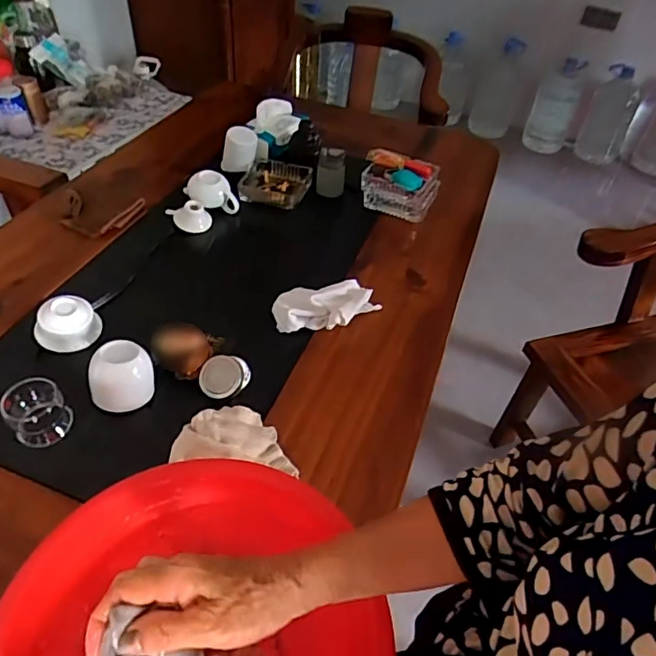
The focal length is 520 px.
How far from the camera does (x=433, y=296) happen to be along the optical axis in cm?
84.7

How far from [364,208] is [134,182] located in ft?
1.49

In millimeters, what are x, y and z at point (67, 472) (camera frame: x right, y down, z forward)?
(-295, 164, 589)

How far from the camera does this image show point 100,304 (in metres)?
0.78

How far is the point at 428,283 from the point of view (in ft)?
2.83

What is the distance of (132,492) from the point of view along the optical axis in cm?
48.2

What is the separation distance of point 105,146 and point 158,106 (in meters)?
0.27

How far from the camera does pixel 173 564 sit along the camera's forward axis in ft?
1.06

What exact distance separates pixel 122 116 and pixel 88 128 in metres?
0.11

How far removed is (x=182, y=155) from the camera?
100.7 centimetres

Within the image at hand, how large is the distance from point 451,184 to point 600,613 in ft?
3.58

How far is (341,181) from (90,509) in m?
0.76

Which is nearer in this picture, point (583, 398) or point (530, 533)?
point (530, 533)

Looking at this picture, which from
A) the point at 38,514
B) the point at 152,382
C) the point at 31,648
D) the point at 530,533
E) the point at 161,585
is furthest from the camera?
the point at 152,382

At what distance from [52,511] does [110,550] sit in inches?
5.06

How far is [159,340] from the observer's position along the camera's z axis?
720 millimetres

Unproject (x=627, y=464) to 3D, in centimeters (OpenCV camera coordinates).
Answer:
(17.0, 7.8, 29.4)

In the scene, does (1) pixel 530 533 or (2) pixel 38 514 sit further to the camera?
(2) pixel 38 514

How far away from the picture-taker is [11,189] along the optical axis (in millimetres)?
1126

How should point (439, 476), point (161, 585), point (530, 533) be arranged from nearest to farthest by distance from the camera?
point (161, 585) → point (530, 533) → point (439, 476)

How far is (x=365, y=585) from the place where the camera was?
0.35 metres

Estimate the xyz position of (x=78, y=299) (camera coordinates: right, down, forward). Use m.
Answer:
(-0.350, -0.040, 0.728)
